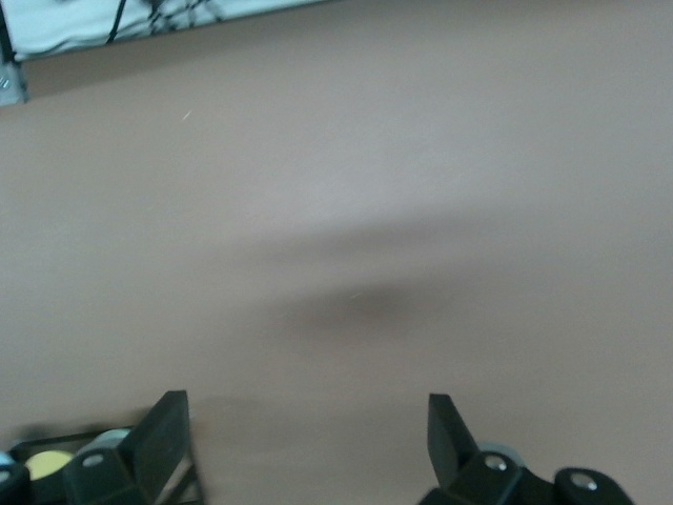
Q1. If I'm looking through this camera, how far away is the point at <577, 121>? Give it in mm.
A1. ~423 mm

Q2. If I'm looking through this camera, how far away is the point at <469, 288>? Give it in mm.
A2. ~452 mm

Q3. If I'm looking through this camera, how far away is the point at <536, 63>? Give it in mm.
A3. ~419 mm

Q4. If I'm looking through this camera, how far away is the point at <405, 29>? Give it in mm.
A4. ~423 mm

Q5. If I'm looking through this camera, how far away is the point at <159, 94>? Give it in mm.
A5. ~448 mm

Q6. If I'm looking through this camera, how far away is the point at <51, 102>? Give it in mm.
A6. ~456 mm

